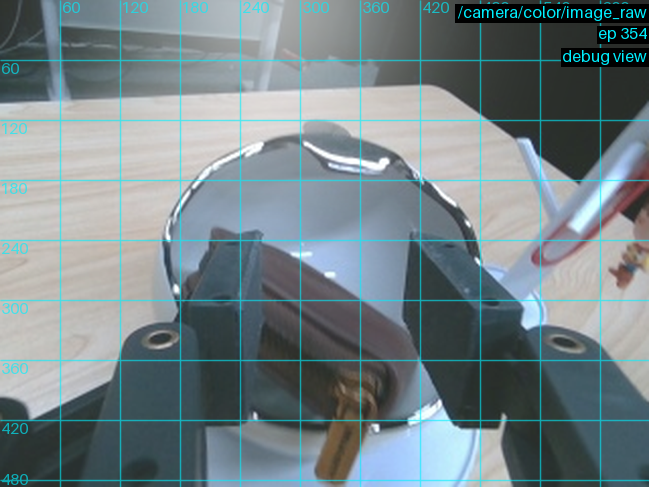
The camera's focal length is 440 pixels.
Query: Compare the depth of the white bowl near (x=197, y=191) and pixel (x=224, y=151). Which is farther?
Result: The farther one is pixel (x=224, y=151).
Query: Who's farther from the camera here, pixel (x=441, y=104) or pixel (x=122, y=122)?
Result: My answer is pixel (x=441, y=104).
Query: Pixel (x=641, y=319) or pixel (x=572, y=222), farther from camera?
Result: Pixel (x=641, y=319) is the more distant one.
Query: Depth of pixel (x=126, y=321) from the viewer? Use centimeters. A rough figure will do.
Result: Somewhere near 23 centimetres.
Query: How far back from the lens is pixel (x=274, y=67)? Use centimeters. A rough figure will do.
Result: I'd estimate 205 centimetres.
